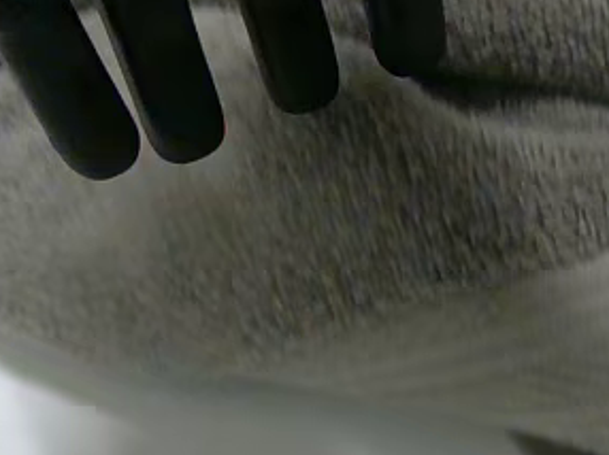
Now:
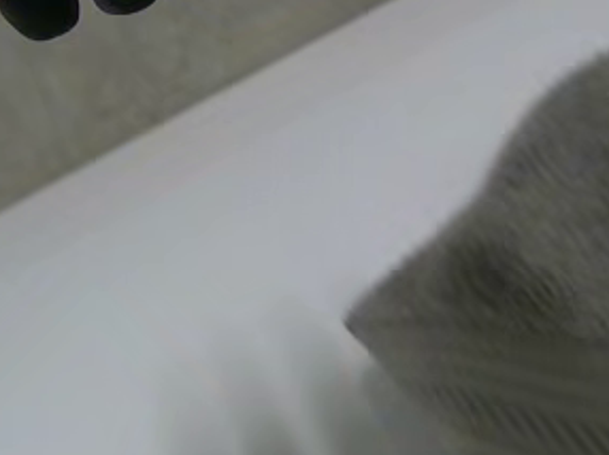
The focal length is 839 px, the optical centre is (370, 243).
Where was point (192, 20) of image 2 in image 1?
out of view
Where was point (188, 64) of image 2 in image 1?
out of view
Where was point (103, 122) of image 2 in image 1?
out of view
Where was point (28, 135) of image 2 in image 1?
out of view
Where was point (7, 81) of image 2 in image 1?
out of view
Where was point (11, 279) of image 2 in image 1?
out of view
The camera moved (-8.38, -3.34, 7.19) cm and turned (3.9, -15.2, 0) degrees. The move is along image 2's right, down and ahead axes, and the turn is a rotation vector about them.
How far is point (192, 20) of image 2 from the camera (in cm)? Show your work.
Match in image 1: out of view, so can't triangulate
Estimated depth ≈ 66.3 cm
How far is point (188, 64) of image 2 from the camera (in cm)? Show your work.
Match in image 1: out of view, so can't triangulate
Estimated depth ≈ 67.5 cm
